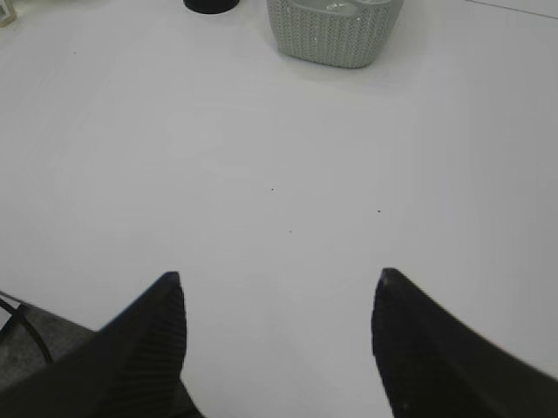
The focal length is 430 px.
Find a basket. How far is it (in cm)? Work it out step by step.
Location: (336, 36)
Edge pixels: (273, 34), (390, 34)
Size in pixels = 390 - 273 = 117 px
Real size ≈ 13.2 cm
Distance from the camera = focal length · real size / size in pixels = 430 · 13.2 / 117 = 48.5 cm
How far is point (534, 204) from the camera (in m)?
0.397
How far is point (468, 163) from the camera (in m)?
0.426
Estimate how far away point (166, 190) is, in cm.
40.5
